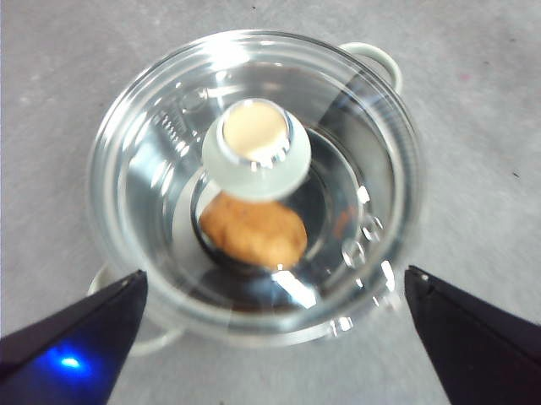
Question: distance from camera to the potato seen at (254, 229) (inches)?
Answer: The camera is 12.2 in from the potato seen at (254, 229).

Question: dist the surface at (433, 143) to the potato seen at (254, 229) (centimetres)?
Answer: Estimated: 25.8 cm.

